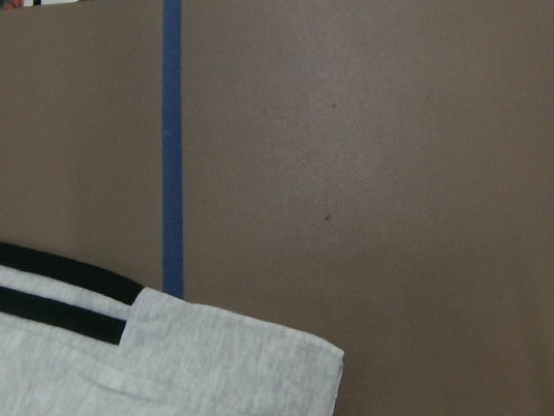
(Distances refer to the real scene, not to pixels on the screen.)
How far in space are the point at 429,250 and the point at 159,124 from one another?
0.490ft

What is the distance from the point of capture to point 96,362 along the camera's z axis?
0.716 ft

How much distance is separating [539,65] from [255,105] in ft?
0.485

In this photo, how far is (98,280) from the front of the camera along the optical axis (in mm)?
228

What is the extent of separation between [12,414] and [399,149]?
0.221 metres

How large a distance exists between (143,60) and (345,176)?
0.414ft

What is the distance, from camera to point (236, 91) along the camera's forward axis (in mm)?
252

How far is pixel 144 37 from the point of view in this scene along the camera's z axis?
263 mm

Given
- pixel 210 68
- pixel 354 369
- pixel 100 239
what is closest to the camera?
pixel 354 369

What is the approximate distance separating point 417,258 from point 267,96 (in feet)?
0.365

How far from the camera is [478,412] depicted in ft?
0.682

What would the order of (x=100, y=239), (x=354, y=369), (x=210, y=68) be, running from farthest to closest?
(x=210, y=68), (x=100, y=239), (x=354, y=369)

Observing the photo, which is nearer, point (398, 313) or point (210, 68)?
point (398, 313)

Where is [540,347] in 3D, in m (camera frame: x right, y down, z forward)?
(0.117, 0.062, 0.214)

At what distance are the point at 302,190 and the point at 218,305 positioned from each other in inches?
2.71

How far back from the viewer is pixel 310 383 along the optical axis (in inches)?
8.38

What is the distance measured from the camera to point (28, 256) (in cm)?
23.3

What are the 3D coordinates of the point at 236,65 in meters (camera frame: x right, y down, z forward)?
(-0.022, -0.076, 0.257)

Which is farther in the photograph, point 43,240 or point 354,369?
point 43,240

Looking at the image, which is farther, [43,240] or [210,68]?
[210,68]

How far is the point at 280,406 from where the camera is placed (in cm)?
21.1

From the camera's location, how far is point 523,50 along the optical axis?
253mm

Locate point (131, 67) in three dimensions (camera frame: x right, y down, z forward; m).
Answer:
(-0.079, -0.076, 0.258)
